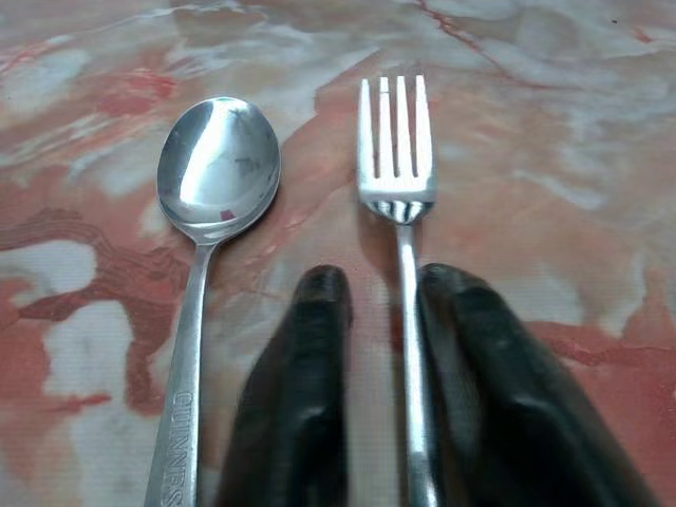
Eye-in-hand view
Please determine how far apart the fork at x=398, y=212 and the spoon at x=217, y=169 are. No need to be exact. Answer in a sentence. Measured in 3D, the distance from the fork at x=398, y=212 to the spoon at x=217, y=169 is 2 inches.
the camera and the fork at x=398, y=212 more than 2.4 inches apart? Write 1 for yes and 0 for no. 1
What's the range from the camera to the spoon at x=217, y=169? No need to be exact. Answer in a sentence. Along the camera's viewing axis, the spoon at x=217, y=169 is 5 inches out.
